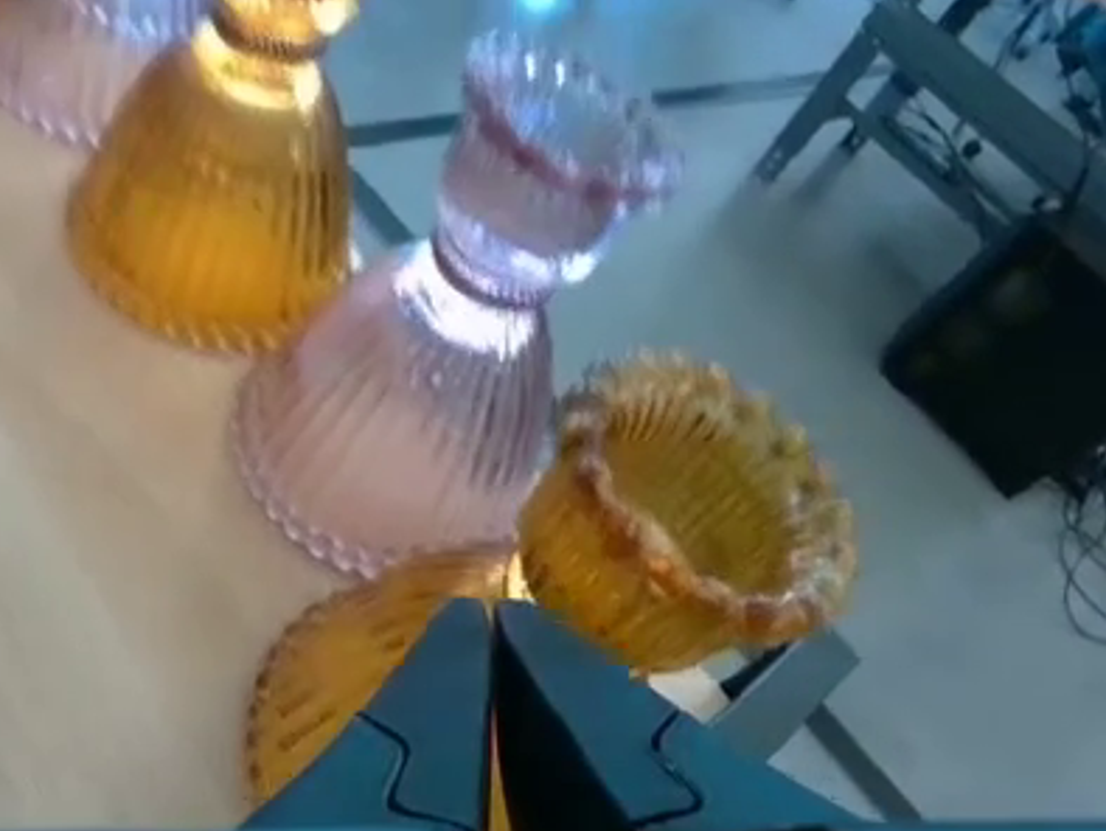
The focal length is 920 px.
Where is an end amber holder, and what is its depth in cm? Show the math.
Pixel: (211, 200)
Edge pixels: (89, 166), (350, 172)
Apparent span = sqrt((350 - 89)^2 + (172 - 166)^2) = 261 px
Actual span ≈ 5.8 cm
Distance from the camera = focal length * actual span / apparent span = 920 * 5.8 / 261 = 20.4 cm
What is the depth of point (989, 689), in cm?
176.1
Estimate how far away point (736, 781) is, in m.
0.06
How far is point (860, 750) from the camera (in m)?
1.54
